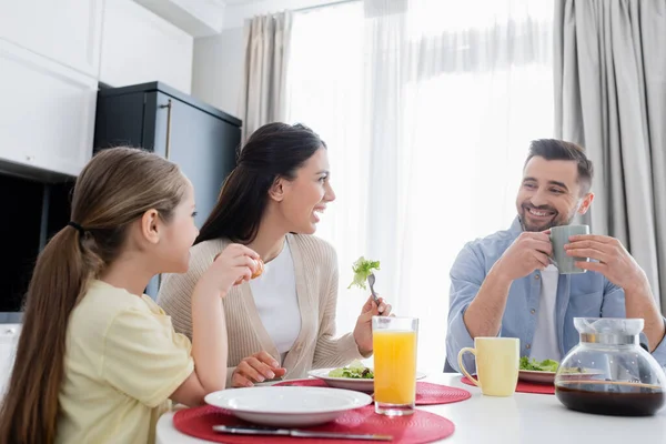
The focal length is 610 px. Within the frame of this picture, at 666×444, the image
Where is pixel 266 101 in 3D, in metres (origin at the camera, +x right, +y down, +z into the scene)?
(-0.41, -0.74, 3.76)

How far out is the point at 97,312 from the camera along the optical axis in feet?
3.07

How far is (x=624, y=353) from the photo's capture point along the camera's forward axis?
94 cm

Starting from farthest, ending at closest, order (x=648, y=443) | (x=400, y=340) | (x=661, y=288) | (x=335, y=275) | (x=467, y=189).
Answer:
(x=467, y=189) > (x=661, y=288) > (x=335, y=275) > (x=400, y=340) > (x=648, y=443)

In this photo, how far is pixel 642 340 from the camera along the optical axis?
1.52 meters

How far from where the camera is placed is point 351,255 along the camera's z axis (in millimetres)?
3471

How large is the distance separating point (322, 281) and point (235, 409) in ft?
3.49

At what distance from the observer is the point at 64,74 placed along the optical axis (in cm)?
293

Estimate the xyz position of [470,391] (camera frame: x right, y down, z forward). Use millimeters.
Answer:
(254, 314, 1135)

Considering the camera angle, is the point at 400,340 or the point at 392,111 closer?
the point at 400,340

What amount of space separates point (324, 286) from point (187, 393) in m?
0.90

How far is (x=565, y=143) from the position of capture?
2021 millimetres

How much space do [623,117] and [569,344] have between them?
5.01 feet

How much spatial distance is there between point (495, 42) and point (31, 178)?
2.47 m

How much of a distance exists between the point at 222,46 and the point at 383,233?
1737 mm

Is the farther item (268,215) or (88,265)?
(268,215)

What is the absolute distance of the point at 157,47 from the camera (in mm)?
3479

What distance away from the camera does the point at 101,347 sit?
92cm

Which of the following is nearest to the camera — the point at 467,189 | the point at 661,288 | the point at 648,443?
the point at 648,443

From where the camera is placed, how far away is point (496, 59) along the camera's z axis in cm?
325

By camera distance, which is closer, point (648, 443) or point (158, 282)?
point (648, 443)

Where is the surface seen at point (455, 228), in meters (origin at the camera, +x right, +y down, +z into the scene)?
(0.65, 0.03, 3.24)

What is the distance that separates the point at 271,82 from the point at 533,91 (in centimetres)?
157
